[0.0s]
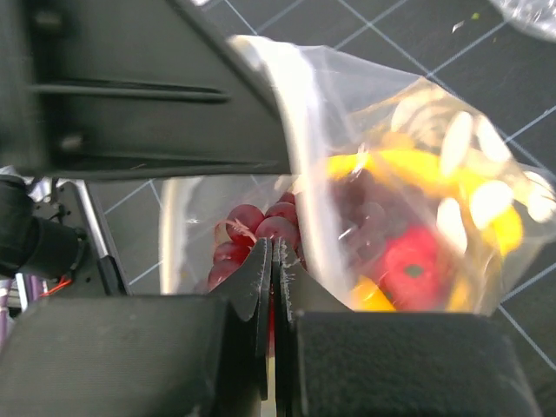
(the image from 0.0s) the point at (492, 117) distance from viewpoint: 31.8 cm
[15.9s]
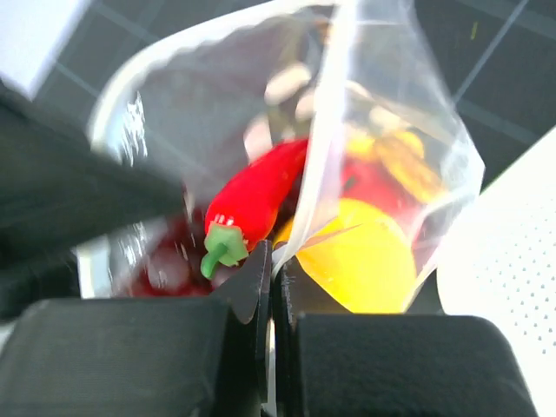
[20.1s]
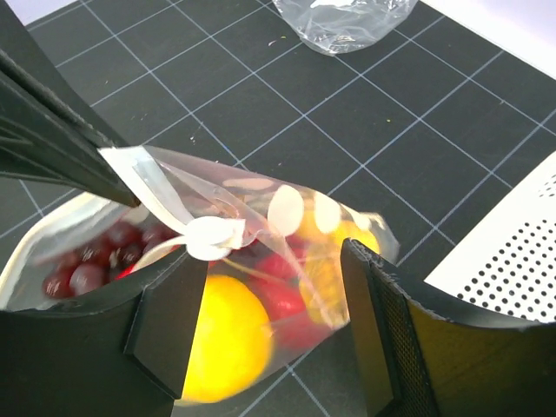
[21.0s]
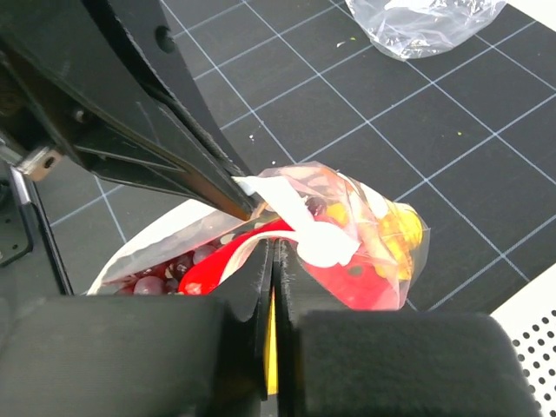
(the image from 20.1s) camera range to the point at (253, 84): 46.9 cm
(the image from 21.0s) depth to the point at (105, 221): 40.2 cm
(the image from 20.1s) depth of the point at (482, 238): 28.0 cm
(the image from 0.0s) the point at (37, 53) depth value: 8.0 cm
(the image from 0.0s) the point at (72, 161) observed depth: 9.3 cm
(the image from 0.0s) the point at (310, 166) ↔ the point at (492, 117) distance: 29.1 cm
